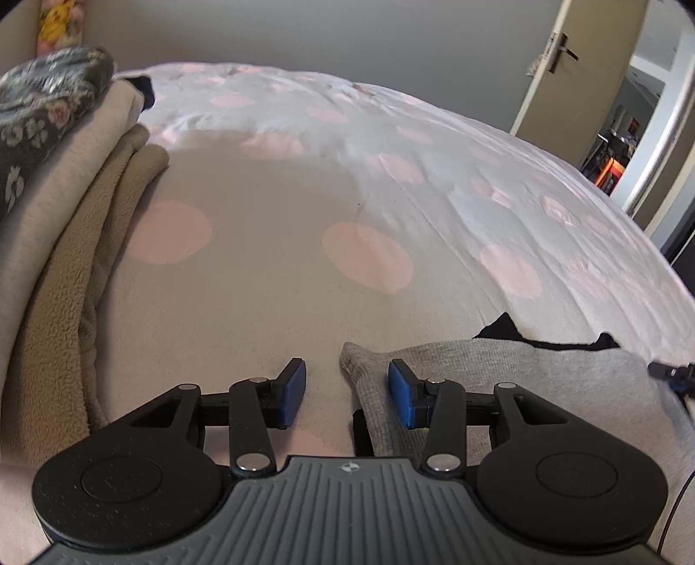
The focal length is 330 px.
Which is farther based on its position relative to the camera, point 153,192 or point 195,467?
point 153,192

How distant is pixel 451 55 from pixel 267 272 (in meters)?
1.650

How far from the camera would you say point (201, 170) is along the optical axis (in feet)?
0.853

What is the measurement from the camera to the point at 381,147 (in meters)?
0.409

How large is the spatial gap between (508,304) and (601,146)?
15.277ft

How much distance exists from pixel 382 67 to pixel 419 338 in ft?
5.082

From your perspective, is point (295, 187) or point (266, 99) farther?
point (266, 99)

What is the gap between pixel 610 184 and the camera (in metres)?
2.417

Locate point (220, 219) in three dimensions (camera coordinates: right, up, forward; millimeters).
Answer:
(-95, 51, 221)

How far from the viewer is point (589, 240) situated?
41.7 centimetres

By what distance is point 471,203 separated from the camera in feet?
1.182

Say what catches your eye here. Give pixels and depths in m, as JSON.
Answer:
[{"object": "grey garment", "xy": [543, 383], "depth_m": 0.180}, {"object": "door", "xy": [578, 74], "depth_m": 1.161}, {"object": "black garment", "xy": [504, 328], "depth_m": 0.201}, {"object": "spotted duvet", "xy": [369, 209], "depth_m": 0.283}]

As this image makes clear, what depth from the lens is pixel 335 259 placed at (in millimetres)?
224

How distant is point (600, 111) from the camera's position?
4.440 ft

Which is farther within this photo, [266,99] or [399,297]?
[266,99]

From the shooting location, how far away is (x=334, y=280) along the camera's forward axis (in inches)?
8.27

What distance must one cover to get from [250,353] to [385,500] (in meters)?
0.123

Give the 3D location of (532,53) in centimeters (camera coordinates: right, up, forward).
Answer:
(98.5, 126.5, 117.3)
